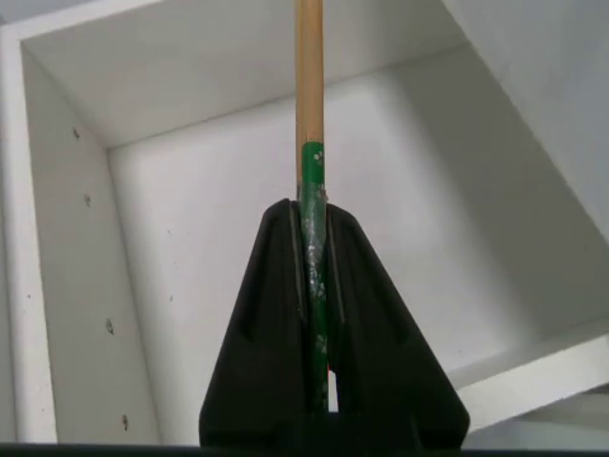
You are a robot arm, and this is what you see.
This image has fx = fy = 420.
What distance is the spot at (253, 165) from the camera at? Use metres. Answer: 0.401 m.
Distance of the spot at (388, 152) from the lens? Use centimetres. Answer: 41.6 cm.
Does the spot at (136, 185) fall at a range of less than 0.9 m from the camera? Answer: Yes.
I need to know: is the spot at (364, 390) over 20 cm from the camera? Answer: No.
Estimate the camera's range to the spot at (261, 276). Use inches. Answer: 4.2 in.
